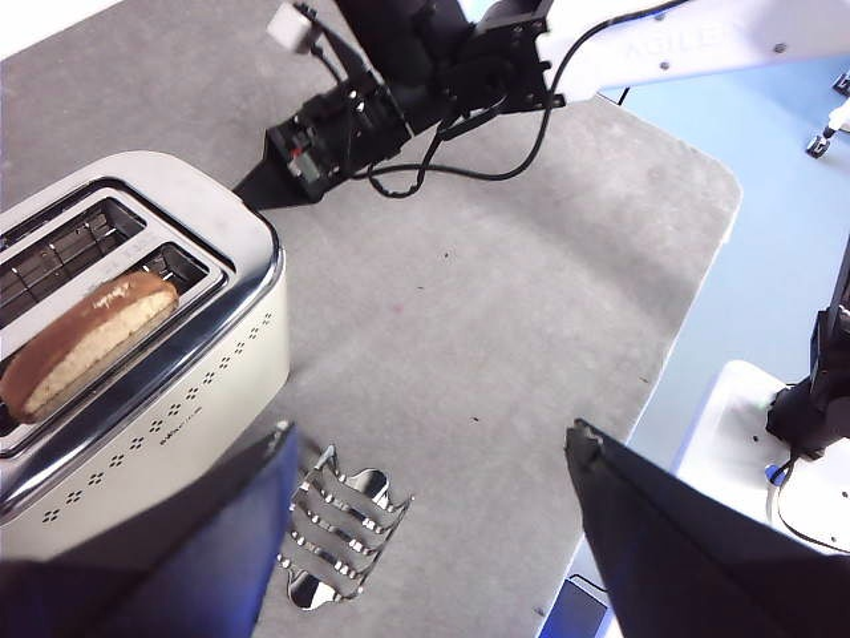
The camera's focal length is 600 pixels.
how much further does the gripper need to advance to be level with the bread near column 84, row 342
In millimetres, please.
166 mm.

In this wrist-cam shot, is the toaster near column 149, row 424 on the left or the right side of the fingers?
For the toaster near column 149, row 424, it's left.

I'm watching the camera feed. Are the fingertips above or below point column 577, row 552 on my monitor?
In the photo, the fingertips are above point column 577, row 552.

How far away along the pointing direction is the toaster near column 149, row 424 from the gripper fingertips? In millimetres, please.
187 mm in the pointing direction.

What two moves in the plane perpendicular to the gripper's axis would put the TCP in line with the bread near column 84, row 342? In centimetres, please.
Aligning the claw with the bread near column 84, row 342 in the gripper's own frame takes 17.6 cm left and 4.5 cm down.

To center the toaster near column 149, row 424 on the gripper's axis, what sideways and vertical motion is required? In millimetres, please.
The gripper should go 162 mm left and 105 mm down.

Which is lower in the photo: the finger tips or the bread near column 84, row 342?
In the photo, the finger tips appear lower than the bread near column 84, row 342.

